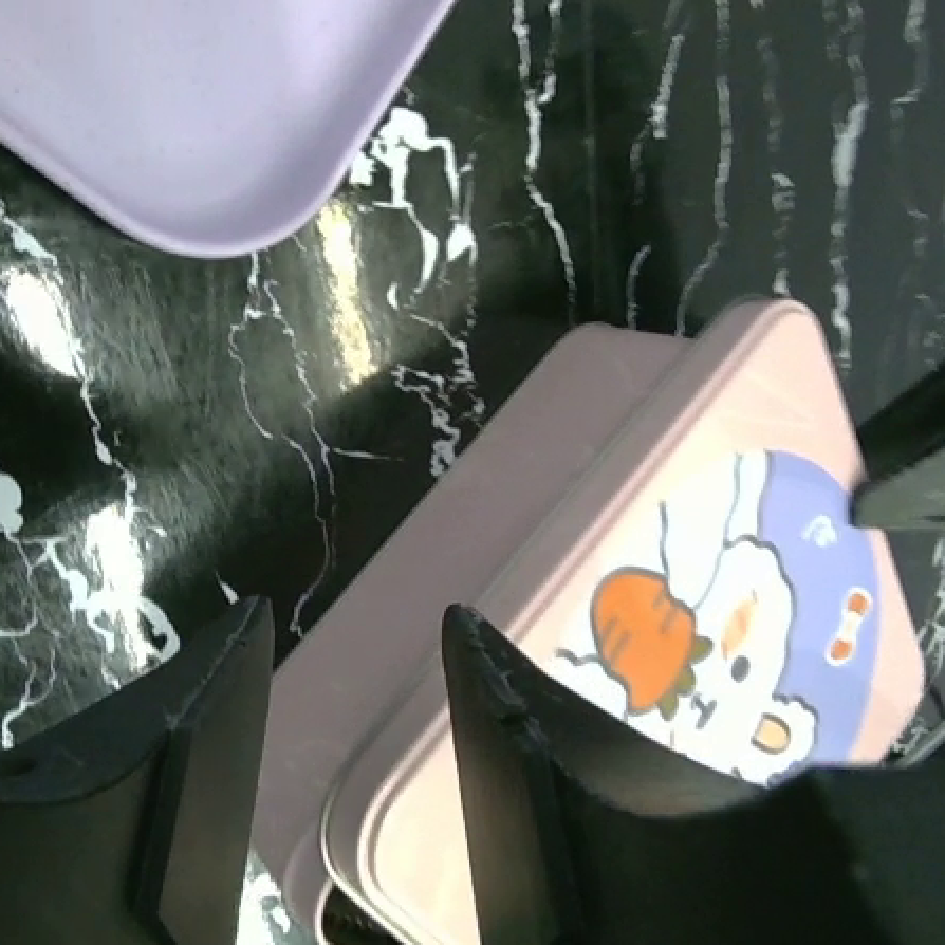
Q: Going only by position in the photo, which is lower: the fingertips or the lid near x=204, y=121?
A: The fingertips
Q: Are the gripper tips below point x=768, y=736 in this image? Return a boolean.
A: False
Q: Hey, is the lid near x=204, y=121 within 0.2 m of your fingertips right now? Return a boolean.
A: True
